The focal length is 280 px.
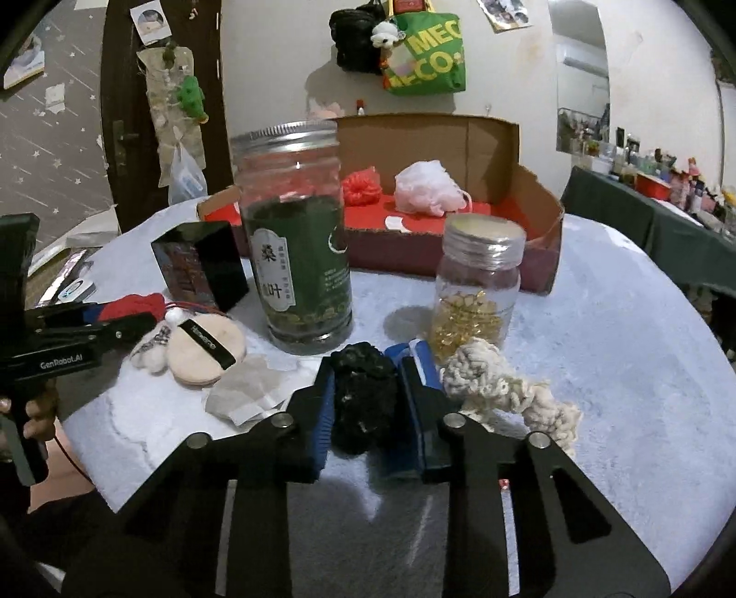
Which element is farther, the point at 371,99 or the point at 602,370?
the point at 371,99

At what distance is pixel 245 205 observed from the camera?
0.417ft

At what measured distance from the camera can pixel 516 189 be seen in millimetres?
329

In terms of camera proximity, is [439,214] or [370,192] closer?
[439,214]

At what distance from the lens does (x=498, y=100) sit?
92.9 cm

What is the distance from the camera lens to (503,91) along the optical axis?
893 millimetres

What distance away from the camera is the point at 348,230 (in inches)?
8.53

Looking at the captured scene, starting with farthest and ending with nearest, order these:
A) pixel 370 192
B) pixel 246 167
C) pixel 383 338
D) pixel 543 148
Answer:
pixel 543 148
pixel 370 192
pixel 383 338
pixel 246 167

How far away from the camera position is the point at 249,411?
0.388ft

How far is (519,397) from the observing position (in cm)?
9.2

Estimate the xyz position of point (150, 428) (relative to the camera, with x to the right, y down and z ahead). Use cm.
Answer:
(-12.3, 7.8, 11.4)

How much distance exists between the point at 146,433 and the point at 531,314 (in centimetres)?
26.3

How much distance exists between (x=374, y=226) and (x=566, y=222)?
30.5 cm

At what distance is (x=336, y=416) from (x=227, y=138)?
1.804 meters

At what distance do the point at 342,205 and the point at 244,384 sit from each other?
0.105 metres

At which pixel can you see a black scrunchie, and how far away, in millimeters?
[364,398], 102 millimeters

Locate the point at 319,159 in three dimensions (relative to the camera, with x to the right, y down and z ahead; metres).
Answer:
(-0.022, -0.062, 0.120)

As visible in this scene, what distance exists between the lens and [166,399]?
13.3 centimetres
